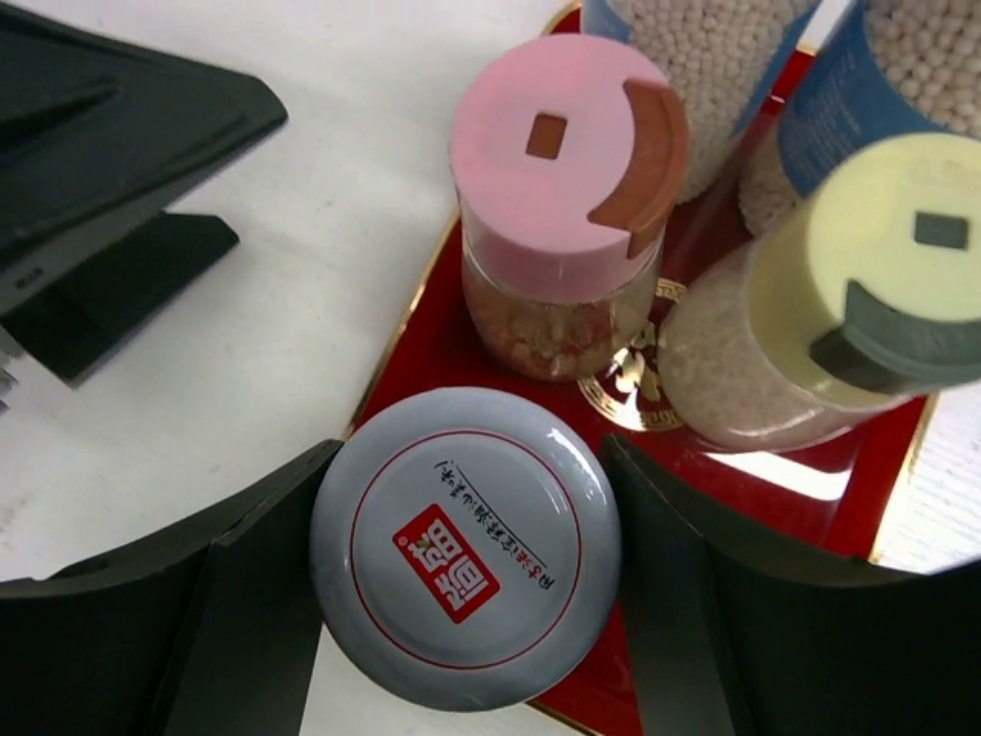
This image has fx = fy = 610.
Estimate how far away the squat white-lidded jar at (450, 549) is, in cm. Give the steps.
Actual size ≈ 5.9 cm
Opposite edges: (310, 549), (620, 549)
Size in pixels = 620 − 310 = 310 px
Depth = focal length × actual size ÷ size in pixels = 610 × 5.9 ÷ 310 = 11.6 cm
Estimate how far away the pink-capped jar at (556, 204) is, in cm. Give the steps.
Actual size ≈ 4.2 cm
Opposite edges: (455, 180), (662, 231)
Size in pixels = √((662 − 455)² + (231 − 180)²) = 213 px
Depth = focal length × actual size ÷ size in pixels = 610 × 4.2 ÷ 213 = 12.0 cm
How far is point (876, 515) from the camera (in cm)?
18.6
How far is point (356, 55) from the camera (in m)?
0.25
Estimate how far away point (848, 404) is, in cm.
12.8
